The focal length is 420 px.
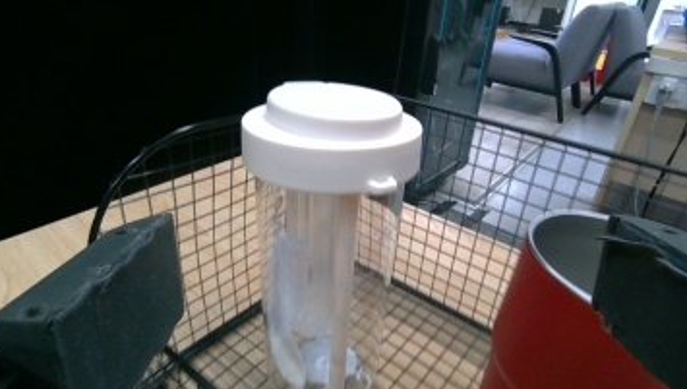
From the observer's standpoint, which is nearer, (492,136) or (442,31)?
(442,31)

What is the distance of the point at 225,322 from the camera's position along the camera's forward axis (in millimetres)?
306

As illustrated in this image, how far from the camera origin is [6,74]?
842 mm

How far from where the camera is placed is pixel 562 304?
158 millimetres

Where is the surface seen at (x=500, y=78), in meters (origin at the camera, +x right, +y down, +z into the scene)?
(1.141, -0.844, 3.040)

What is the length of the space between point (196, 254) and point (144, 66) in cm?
85.2

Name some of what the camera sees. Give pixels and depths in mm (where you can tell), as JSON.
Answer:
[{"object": "white lid", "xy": [331, 134], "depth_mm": 170}, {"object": "red cup", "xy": [562, 355], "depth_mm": 162}, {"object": "office chair", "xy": [562, 57], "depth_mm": 2876}, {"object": "basket", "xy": [184, 192]}, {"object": "clear bottle", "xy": [329, 260]}]

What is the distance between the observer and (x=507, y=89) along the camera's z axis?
3476mm

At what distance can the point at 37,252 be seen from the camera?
37.6 cm

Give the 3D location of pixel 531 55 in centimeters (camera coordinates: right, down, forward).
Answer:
(129.5, -96.0, 287.4)

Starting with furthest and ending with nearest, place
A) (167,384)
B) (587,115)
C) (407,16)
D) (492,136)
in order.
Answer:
(587,115) → (492,136) → (407,16) → (167,384)

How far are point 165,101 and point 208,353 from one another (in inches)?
39.51

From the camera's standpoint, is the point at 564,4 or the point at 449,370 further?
the point at 564,4

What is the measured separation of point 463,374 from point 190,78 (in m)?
1.130

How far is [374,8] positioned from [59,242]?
1187 mm

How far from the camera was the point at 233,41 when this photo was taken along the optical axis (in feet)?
4.162

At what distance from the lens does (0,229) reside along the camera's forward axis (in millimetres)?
923

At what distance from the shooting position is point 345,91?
0.207m
